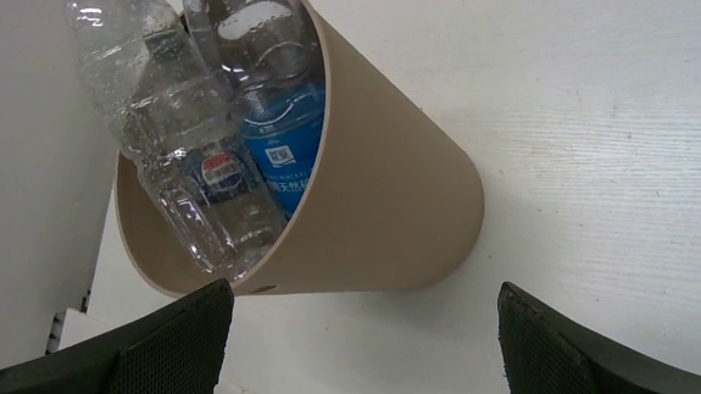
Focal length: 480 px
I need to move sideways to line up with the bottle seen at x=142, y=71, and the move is 4.6in left.
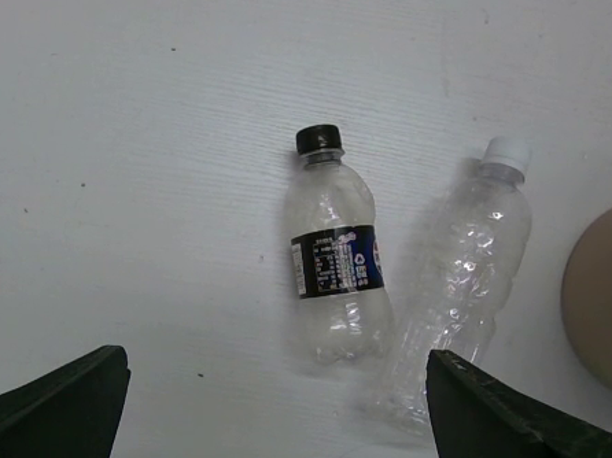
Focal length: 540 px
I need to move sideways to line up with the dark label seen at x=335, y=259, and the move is 1.2in right.
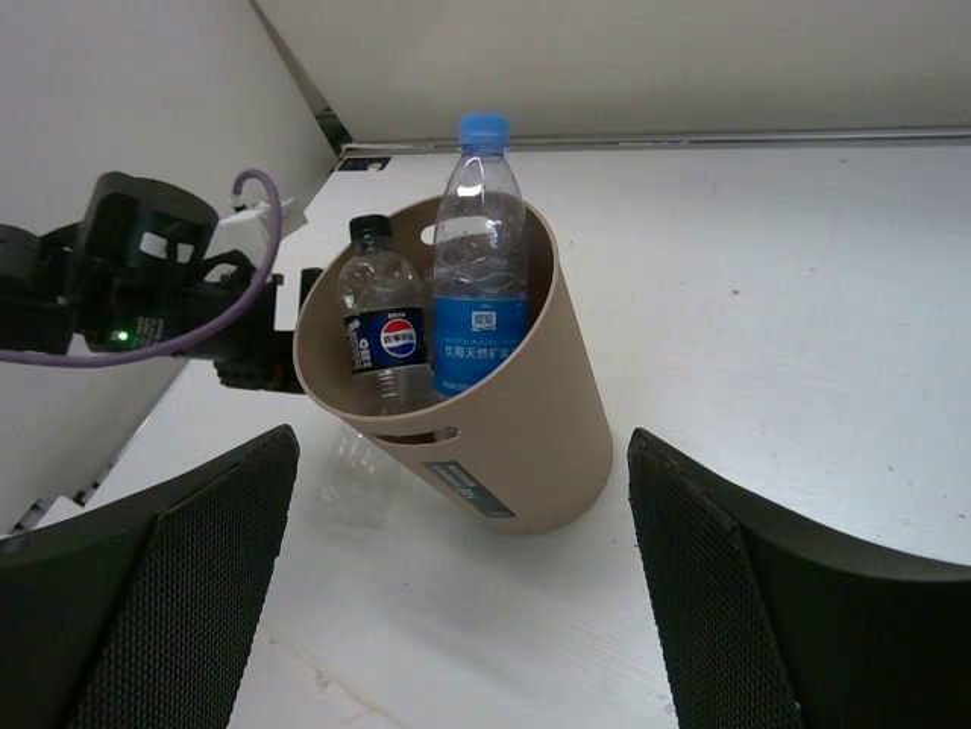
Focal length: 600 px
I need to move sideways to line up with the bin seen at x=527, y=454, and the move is 1.3in right.
